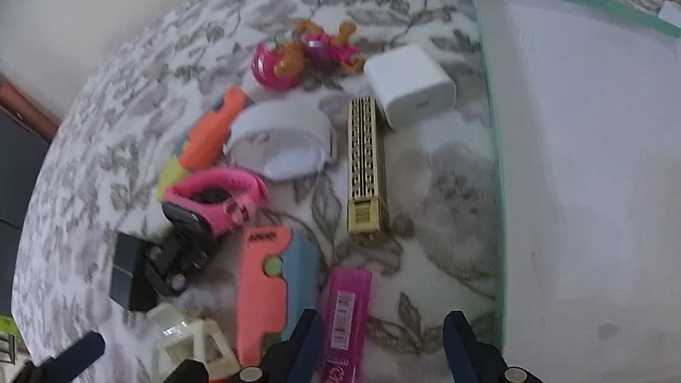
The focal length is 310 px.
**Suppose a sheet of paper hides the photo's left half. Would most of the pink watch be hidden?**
yes

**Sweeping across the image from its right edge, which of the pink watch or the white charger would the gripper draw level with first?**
the white charger

